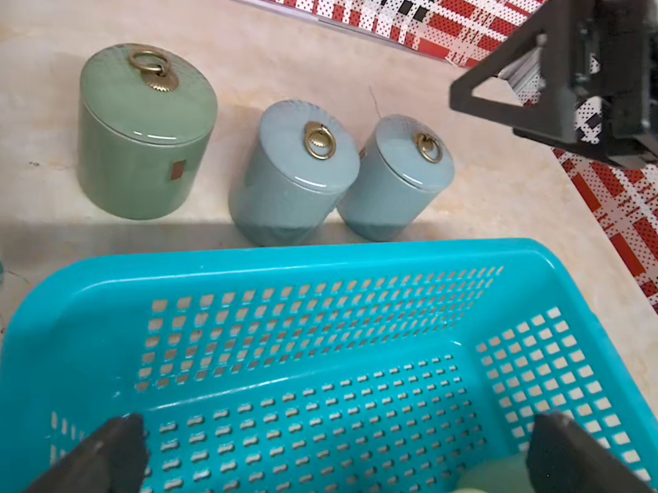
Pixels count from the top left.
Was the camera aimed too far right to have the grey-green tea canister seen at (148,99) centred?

yes

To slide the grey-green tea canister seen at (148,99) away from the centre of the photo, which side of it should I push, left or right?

right

